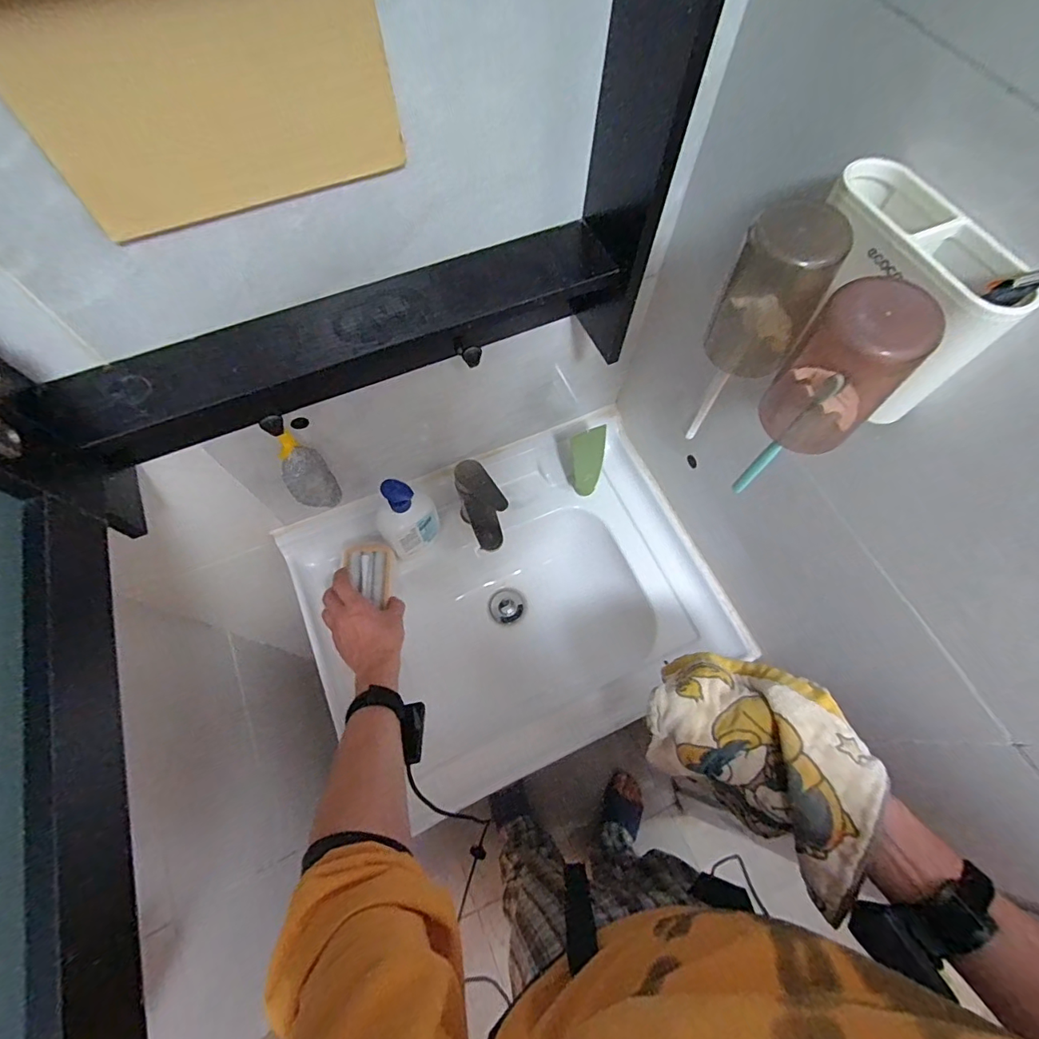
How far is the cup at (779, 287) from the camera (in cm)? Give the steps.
Edge pixels: (822, 200), (727, 375)
True size ≈ 15.2 cm
Size in the image = √((822 - 727)² + (375 - 200)²) = 199 px
Focal length ≈ 490 px
Depth = focal length × true size / size in the image = 490 × 15.2 / 199 = 37.4 cm
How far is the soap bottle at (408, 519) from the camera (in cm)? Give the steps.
Edge pixels: (402, 481), (402, 559)
True size ≈ 11.8 cm
Size in the image = 559 - 481 = 78 px
Depth = focal length × true size / size in the image = 490 × 11.8 / 78 = 74.1 cm
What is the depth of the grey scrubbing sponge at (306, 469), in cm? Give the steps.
Edge pixels: (284, 431), (330, 508)
True size ≈ 10.8 cm
Size in the image = √((330 - 284)² + (508 - 431)²) = 90 px
Depth = focal length × true size / size in the image = 490 × 10.8 / 90 = 58.8 cm
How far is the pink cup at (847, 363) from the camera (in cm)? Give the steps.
Edge pixels: (917, 285), (771, 440)
True size ≈ 14.9 cm
Size in the image = √((917 - 771)² + (440 - 285)²) = 213 px
Depth = focal length × true size / size in the image = 490 × 14.9 / 213 = 34.3 cm
